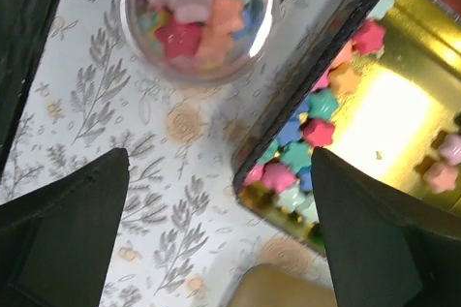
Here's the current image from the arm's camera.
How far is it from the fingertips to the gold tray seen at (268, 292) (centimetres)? 18
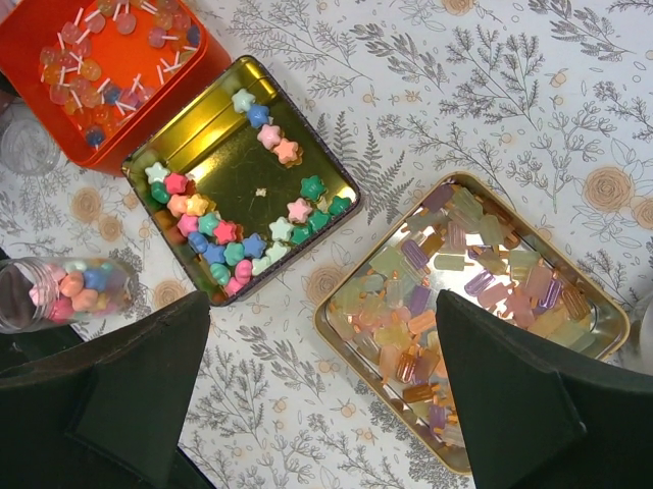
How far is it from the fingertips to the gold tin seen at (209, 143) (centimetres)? 32
